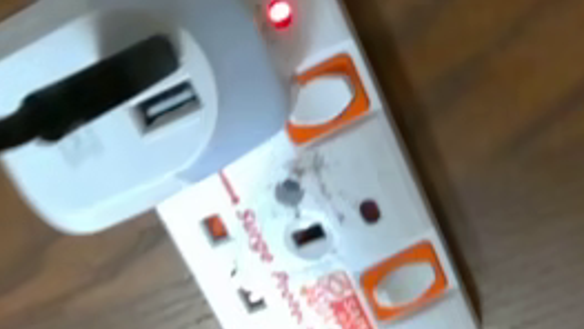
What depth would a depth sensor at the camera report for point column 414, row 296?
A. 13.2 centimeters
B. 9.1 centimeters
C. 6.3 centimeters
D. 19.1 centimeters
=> D
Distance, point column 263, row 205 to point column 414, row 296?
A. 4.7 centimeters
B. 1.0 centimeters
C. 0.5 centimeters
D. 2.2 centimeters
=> A
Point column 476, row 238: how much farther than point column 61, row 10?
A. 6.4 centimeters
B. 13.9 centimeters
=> A
